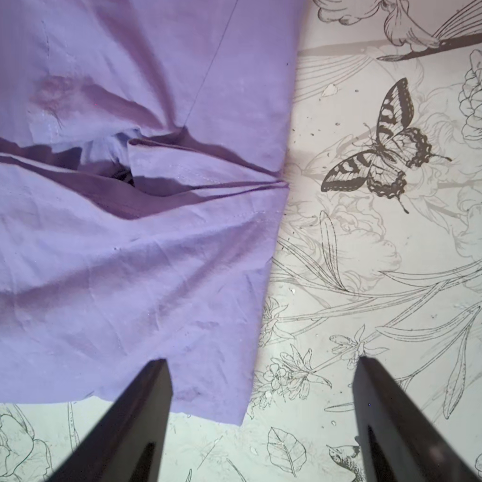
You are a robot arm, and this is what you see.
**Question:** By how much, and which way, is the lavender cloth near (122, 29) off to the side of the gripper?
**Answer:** 9.8 centimetres to the left

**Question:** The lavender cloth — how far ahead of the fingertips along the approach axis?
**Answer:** 18.1 centimetres

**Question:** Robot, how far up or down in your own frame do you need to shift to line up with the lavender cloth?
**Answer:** 8.6 centimetres up

